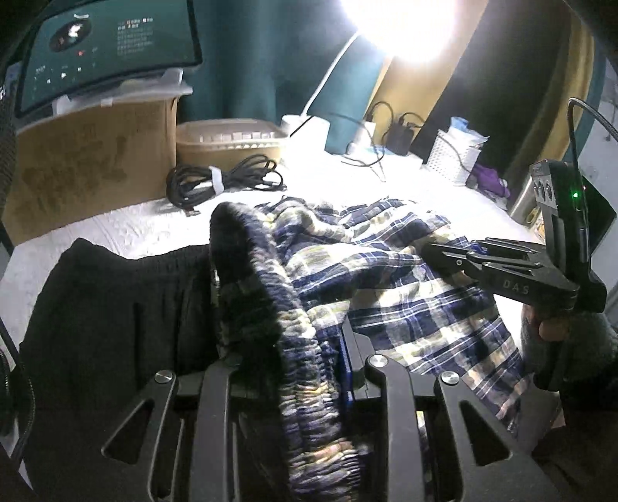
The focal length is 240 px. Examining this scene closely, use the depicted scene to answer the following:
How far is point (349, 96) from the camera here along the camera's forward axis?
1.093 feet

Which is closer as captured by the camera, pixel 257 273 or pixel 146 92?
pixel 257 273

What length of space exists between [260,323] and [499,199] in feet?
2.420

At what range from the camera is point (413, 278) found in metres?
0.168

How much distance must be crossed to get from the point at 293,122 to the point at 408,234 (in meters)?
0.263

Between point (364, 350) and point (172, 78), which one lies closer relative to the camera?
point (364, 350)

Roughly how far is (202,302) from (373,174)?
0.381 m

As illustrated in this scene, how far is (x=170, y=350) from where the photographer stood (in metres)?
0.121

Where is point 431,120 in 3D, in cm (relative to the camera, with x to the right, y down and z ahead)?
(30.1, -32.8, 45.6)

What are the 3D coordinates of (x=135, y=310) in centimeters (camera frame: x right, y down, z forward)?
(-11.9, 3.8, 12.9)

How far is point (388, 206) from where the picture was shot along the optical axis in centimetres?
20.9

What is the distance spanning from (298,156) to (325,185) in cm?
7.7

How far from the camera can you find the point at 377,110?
42.3cm

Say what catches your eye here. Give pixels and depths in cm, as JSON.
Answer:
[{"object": "ruched elastic waistband", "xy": [267, 294], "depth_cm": 8.4}, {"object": "separate black garment", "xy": [116, 309], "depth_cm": 12.1}]

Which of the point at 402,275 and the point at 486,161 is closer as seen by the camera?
the point at 402,275

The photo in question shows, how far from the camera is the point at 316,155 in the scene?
39.1 centimetres

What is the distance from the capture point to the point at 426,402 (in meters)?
0.061

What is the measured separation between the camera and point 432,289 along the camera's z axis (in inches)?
6.59
